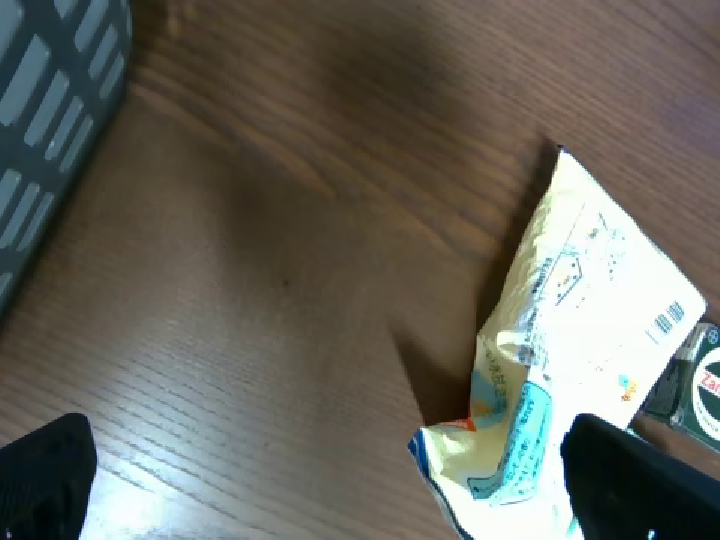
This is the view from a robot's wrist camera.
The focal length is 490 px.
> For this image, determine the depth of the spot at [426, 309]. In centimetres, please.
28.4 centimeters
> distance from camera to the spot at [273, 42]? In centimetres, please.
27.1 centimeters
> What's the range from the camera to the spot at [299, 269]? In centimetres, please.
26.7 centimeters
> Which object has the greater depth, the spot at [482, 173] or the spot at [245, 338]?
The spot at [482, 173]
